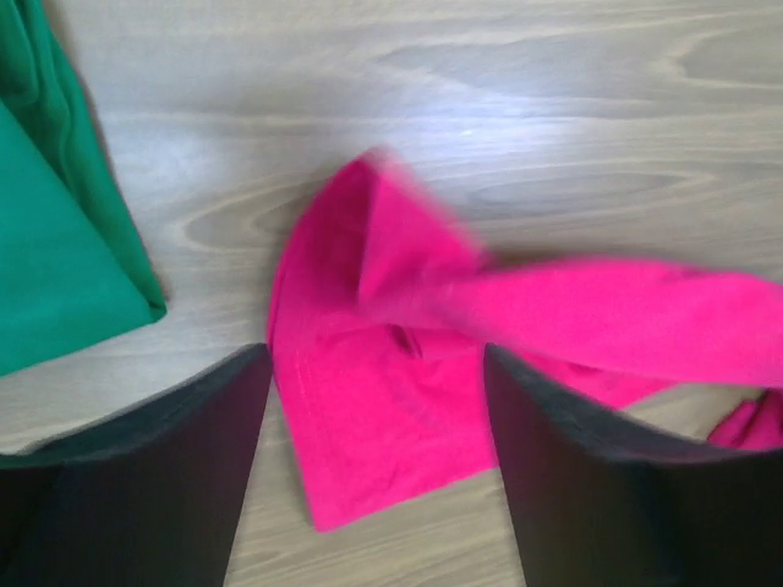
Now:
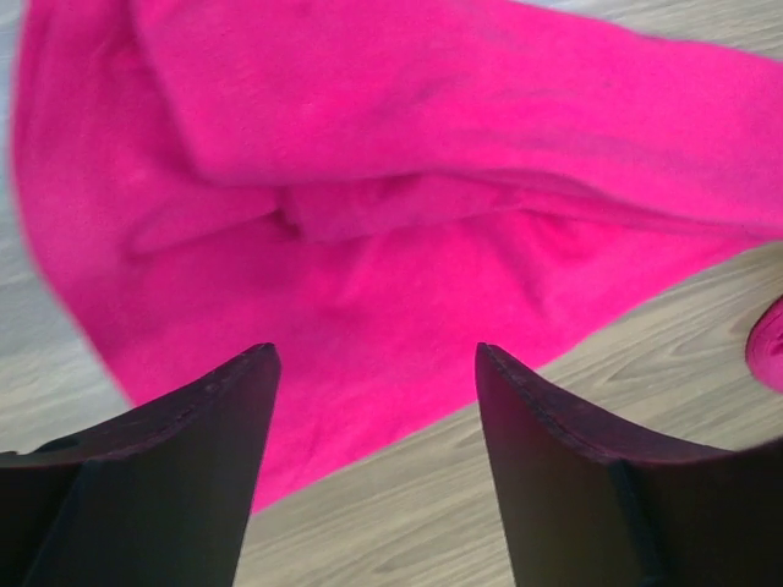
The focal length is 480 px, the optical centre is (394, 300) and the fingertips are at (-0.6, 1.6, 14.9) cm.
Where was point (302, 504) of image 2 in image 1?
[372, 525]
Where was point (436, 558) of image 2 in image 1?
[457, 585]
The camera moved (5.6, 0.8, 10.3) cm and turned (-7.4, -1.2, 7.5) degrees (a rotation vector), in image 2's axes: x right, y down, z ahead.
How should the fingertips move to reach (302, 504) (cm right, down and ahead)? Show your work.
Same point in image 1: (372, 525)
Lens distortion: small
Corrected for the turn = (372, 525) rotated by (7.4, 1.2, -7.5) degrees = (407, 454)
Disparity in x = 407 − 302 = 105 px
Pixels from centre = 407 − 394 = 13 px
Depth = (focal length × move right − pixels from centre × move ahead) / disparity = (480 × 5.6 − 13 × 10.3) / 105 = (2688 − 133.9) / 105 = 2554.1 / 105 = 24.3 cm
Right of the camera = (x − centre x) × depth / focal length = (302 − 394) × 24.3 / 480 = -4.7 cm
Down from the camera = (y − centre y) × depth / focal length = (504 − 300) × 24.3 / 480 = 10.3 cm
From the fingertips = (right, down, depth) − fingertips = (-4.7, 10.3, 24.3) − (-0.6, 1.6, 14.9) = (-4.1, 8.7, 9.4) cm
Between the fingers? no
